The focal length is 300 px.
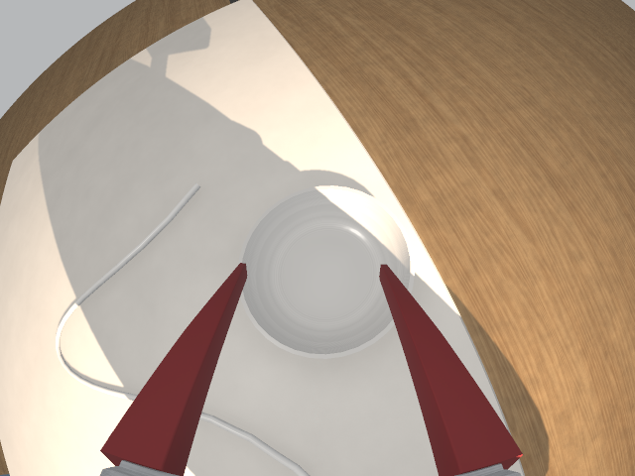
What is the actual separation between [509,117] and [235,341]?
4.025 ft

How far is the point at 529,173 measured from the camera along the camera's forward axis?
85.3 cm

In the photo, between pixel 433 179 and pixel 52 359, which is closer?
pixel 52 359

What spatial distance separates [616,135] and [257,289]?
1637 millimetres

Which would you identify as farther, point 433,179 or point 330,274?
point 433,179

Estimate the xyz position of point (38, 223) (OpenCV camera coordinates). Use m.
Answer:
(-0.442, -0.023, 0.328)

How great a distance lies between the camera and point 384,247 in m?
0.216

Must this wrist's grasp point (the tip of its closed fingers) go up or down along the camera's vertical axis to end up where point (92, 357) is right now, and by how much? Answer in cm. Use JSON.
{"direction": "down", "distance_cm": 10.7}

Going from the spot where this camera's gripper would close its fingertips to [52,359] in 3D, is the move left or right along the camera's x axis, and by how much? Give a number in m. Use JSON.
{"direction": "left", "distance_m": 0.319}

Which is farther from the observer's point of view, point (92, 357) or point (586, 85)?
point (586, 85)

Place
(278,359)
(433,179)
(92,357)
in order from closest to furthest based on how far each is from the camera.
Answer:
(278,359) → (92,357) → (433,179)

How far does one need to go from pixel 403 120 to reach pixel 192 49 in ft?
2.664

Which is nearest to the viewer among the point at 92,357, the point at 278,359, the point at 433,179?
the point at 278,359

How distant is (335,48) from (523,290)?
50.51 inches

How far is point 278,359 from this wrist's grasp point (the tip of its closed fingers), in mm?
91

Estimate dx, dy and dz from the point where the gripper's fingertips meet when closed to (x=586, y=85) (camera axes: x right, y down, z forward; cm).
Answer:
(138.5, -79.4, 78.6)

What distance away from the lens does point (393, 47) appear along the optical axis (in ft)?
3.873

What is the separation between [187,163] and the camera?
295 millimetres

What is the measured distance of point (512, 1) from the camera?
1275mm

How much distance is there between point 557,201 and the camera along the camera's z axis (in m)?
0.798

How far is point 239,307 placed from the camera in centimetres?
22.8

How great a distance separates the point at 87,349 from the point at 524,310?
97.3cm

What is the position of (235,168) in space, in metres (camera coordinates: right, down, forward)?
(-0.080, -0.068, 0.279)

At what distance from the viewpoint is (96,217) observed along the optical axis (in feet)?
0.976

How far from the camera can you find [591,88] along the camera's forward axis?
3.074 feet

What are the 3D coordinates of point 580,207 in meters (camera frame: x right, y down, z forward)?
(0.936, -0.107, 0.772)

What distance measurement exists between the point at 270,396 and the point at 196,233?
15.6 cm
